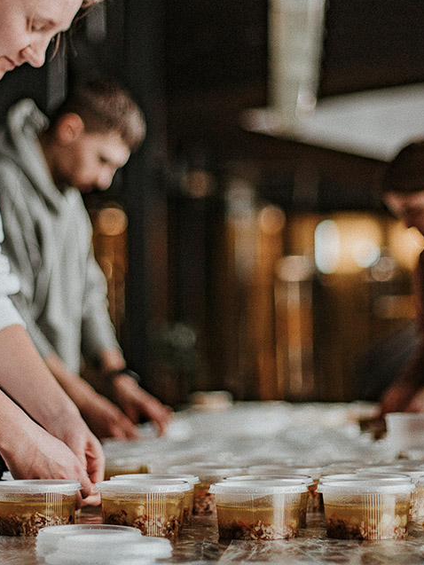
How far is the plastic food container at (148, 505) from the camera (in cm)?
133.2
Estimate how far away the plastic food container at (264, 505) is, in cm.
129.0
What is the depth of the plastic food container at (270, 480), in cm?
140.6
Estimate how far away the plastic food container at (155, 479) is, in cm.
146.9
